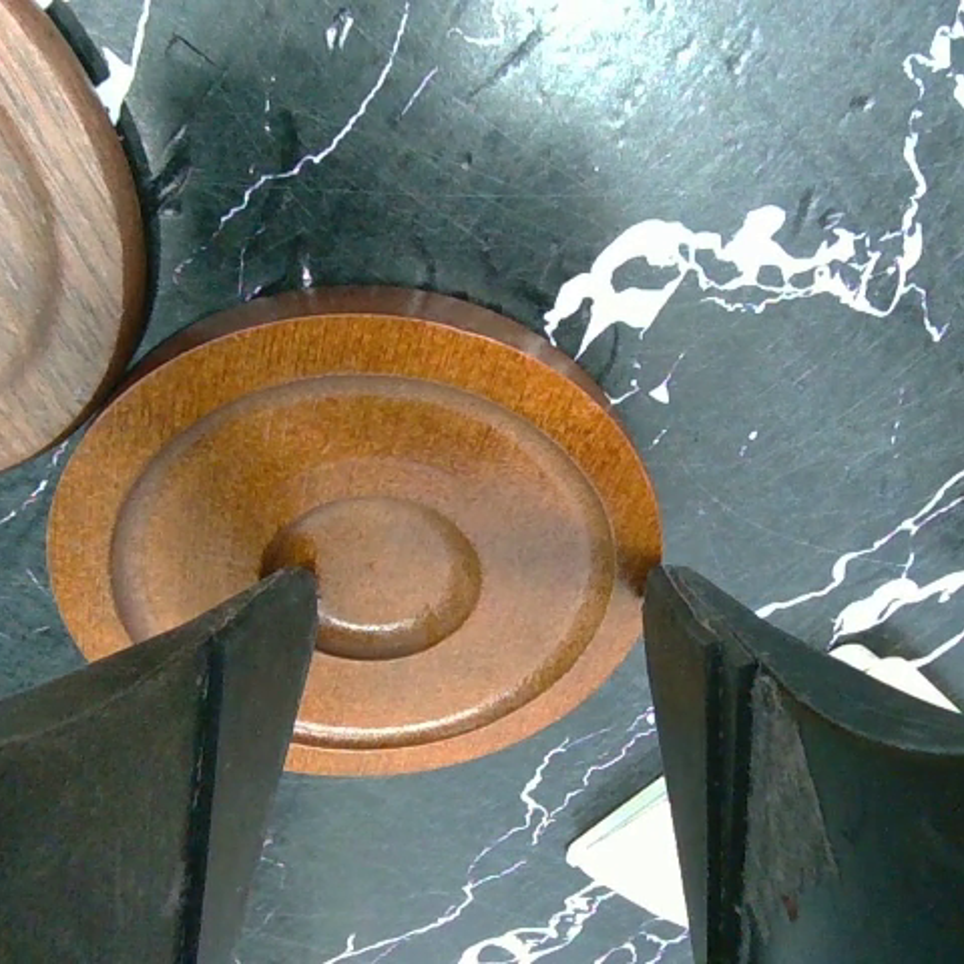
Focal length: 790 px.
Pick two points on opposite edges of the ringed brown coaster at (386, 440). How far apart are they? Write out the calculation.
Real size ≈ 10.8 cm
Edges: (123, 392), (618, 664)
Size in pixels = √((618 - 123)² + (664 - 392)²) = 565 px
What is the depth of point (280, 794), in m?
0.194
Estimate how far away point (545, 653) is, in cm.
16.4
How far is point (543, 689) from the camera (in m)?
0.169
